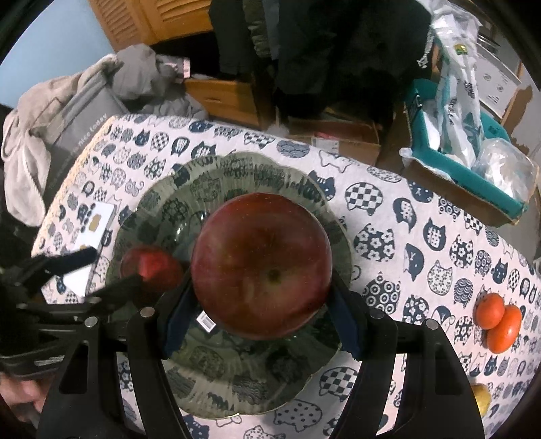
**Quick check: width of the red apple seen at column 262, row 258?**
Just about 0.068 m.

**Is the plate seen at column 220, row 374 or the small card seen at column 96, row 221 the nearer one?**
The plate is in front.

